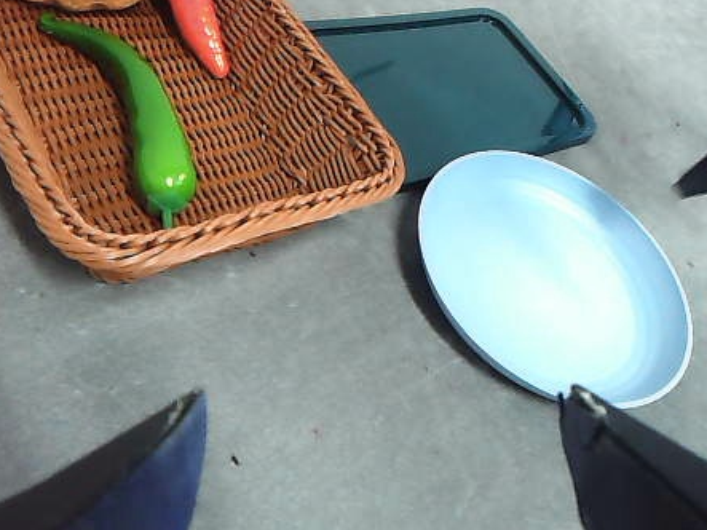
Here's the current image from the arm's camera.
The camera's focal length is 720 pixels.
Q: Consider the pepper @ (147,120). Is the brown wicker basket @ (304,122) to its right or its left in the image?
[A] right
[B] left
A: A
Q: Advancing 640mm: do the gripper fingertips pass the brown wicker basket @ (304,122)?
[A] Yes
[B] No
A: A
